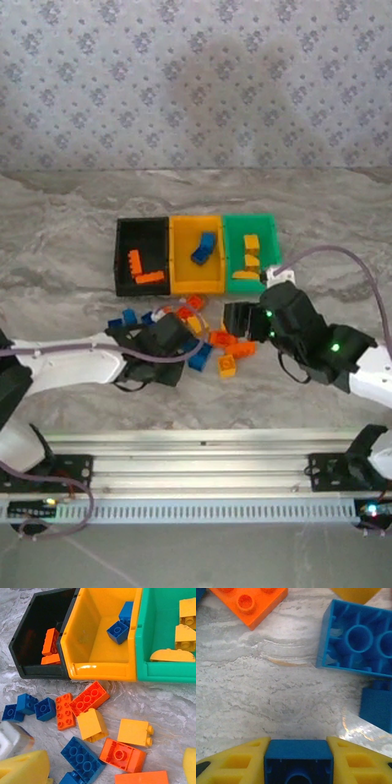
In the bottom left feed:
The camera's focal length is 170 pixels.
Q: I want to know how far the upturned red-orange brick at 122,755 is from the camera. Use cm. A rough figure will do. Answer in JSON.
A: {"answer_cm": 24}
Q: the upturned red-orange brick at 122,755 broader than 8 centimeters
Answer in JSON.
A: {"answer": false}
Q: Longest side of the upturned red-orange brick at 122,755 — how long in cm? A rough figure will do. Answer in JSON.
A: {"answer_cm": 6}
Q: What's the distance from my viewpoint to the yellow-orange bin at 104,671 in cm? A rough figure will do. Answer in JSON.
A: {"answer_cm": 27}
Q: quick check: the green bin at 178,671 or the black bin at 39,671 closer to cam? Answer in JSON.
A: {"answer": "green bin"}
